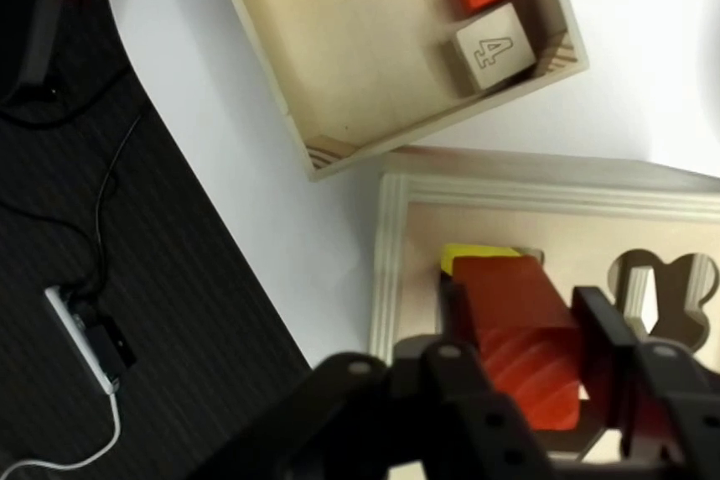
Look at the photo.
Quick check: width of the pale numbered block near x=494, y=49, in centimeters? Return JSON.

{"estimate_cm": 3.0}

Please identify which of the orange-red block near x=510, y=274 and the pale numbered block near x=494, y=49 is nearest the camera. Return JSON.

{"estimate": "orange-red block"}

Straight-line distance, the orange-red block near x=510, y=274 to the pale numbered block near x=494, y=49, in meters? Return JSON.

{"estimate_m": 0.145}

